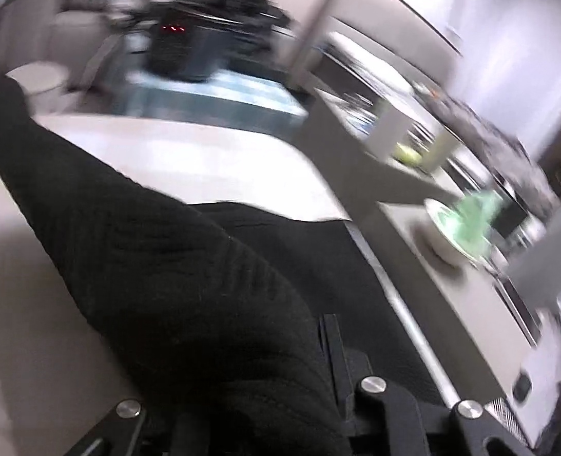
Depth-wise, point [436, 107] or point [71, 81]: which comes first?
point [71, 81]
How far does point [331, 36] lie from the point of view of this shot? A rough figure will do.
2.5 m
Find the depth of point [418, 92]. A rough figure will do.
2.9 m
depth of point [552, 88]
A rough figure will do.
2.4 m
Which is closest to the camera between point [210, 330] and point [445, 230]?
point [210, 330]
Using depth, how far is point [331, 36] from point [552, 88]? A rough figure will do.
2.7 m
